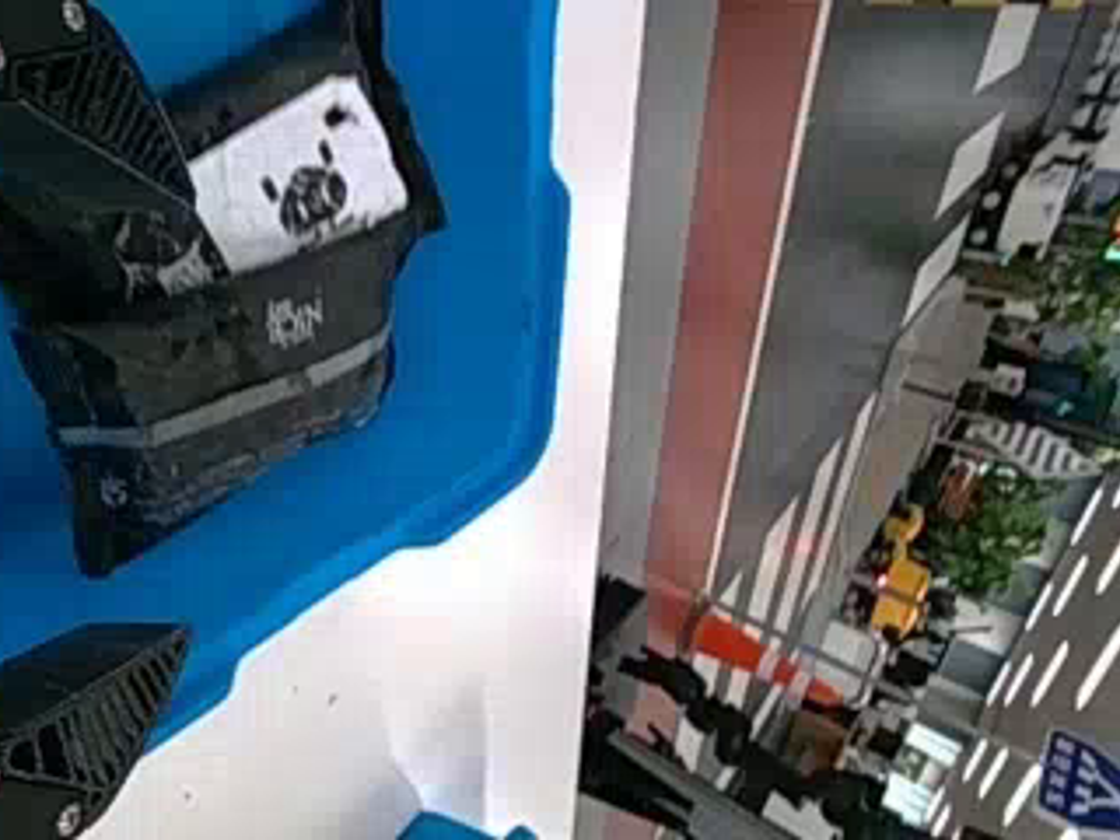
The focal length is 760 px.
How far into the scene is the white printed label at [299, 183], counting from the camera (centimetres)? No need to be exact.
23 cm
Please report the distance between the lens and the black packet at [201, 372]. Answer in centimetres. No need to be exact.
21 cm
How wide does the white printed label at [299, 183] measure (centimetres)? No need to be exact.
4 cm
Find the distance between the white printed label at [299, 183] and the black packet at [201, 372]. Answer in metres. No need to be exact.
0.07 m
